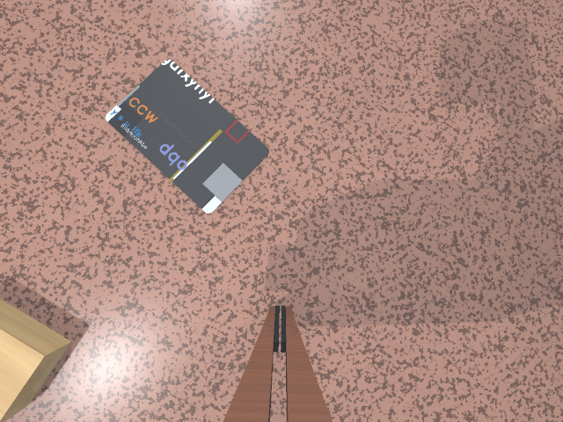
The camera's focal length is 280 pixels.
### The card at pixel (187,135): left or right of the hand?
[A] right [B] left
B

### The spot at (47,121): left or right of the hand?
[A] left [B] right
A

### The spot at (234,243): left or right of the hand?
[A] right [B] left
B

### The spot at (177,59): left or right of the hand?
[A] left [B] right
A

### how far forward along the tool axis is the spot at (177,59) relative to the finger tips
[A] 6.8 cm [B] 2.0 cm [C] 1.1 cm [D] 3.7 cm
D

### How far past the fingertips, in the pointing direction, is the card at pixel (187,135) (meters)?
0.024 m

